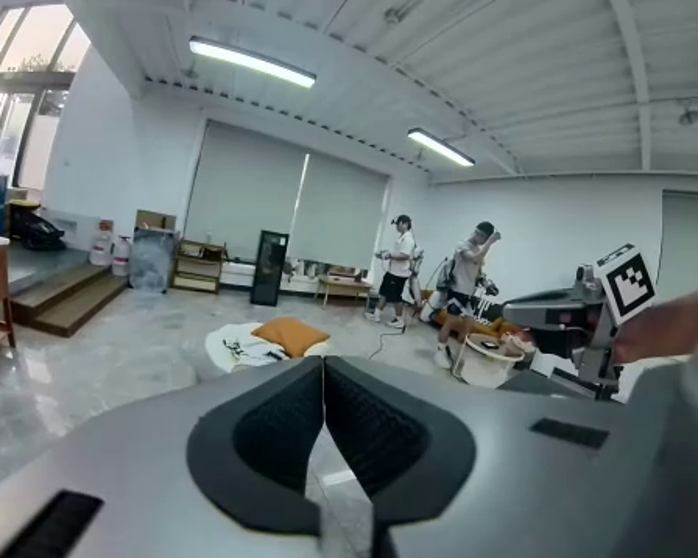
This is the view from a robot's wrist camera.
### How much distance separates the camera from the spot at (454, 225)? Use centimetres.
It's roughly 451.7 centimetres from the lens.

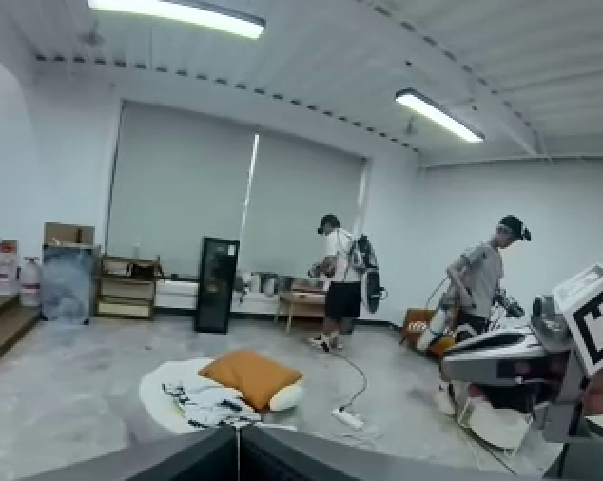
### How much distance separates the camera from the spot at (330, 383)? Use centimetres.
It's roughly 237.7 centimetres from the lens.

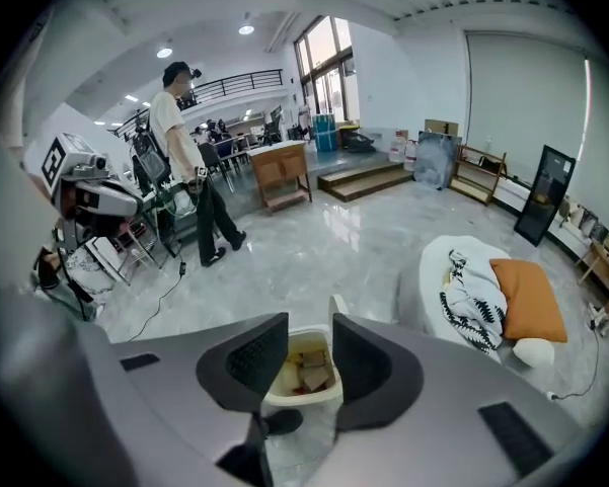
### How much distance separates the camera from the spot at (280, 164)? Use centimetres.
It's roughly 158.5 centimetres from the lens.

